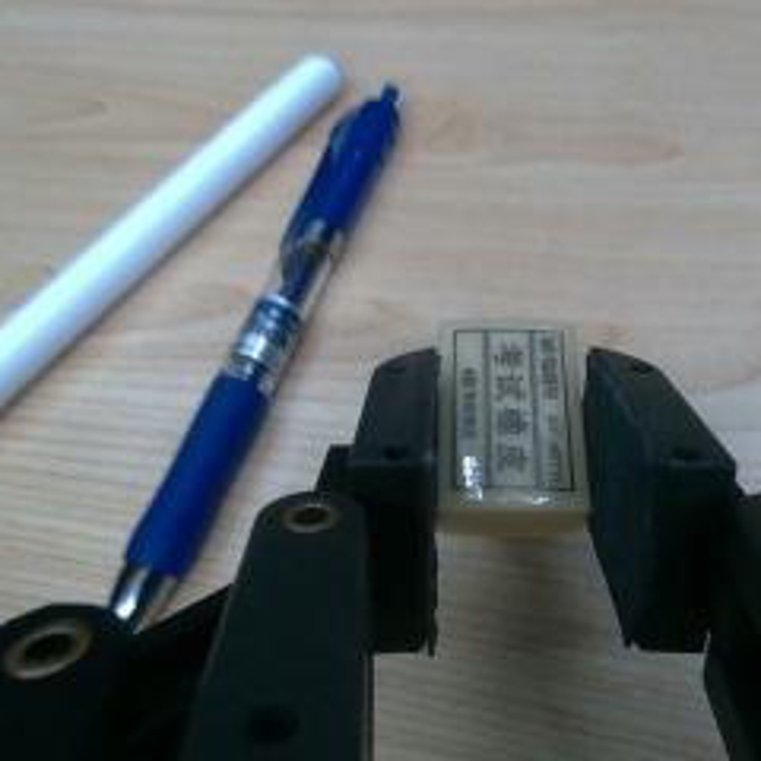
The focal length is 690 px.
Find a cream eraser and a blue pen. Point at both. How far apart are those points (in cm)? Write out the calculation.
Cream eraser: at (512, 420), depth: about 10.3 cm
Blue pen: at (169, 531), depth: about 12.3 cm
Offset across the image: about 6.3 cm
Depth offset = 12.3 - 10.3 = 2.0 cm
Straight-line distance = sqrt(offset across the image^2 + depth offset^2) = sqrt(6.3^2 + 2.0^2) = 6.6 cm
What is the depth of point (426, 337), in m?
0.151
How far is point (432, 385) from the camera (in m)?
0.095
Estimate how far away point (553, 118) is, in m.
0.183
